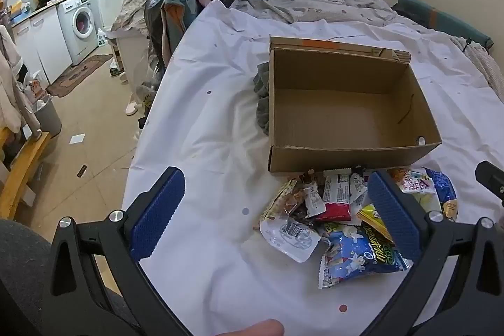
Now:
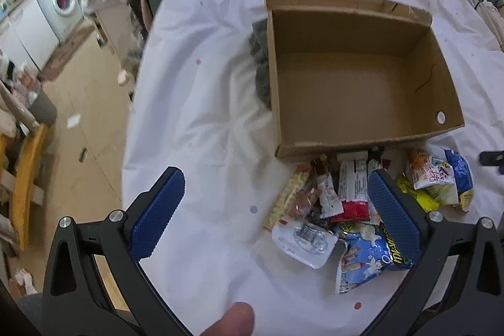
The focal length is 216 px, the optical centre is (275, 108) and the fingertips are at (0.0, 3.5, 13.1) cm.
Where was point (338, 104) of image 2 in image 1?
[326, 132]
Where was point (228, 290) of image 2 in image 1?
[211, 279]
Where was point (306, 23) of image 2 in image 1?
[301, 62]
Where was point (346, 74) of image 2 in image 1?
[335, 107]
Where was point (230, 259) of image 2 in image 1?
[218, 252]
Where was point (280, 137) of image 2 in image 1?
[273, 143]
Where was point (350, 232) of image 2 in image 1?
[333, 231]
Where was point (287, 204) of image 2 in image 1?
[275, 205]
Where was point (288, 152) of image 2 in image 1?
[279, 163]
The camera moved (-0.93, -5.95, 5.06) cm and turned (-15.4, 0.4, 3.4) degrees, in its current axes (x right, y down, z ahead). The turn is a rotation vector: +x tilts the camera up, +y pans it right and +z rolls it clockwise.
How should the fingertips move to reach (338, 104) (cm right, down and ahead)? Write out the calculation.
Match in image 1: (326, 132)
Lens distortion: small
Without the rotation = (326, 132) rotated by (15.4, -0.4, -3.4) degrees = (324, 71)
Parallax in y = 71 - 104 = -33 px
Pixels from centre = 71 - 108 = -37 px
Depth = (focal length * move down - pixels from centre * move ahead) / parallax = (216 * (-5.95) - (-37) * 5.06) / (-33) = (-1285.2 - (-187.22)) / (-33) = -1097.98 / (-33) = 33.3 cm
Right of the camera: about 10.0 cm
Down from the camera: about -0.5 cm
From the fingertips = (right, down, depth) - fingertips = (10.0, -0.5, 33.3) - (0.0, 3.5, 13.1) = (10.0, -4.0, 20.2) cm
Would the fingertips close on that exact spot? no
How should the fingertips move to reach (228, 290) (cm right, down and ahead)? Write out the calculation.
Match in image 1: (211, 279)
Lens distortion: too large to triangulate
Depth: about 17.6 cm
Right of the camera: about -5.4 cm
Down from the camera: about 20.9 cm
From the fingertips = (right, down, depth) - fingertips = (-5.4, 20.9, 17.6) - (0.0, 3.5, 13.1) = (-5.4, 17.4, 4.5) cm
Would the fingertips close on that exact spot? no
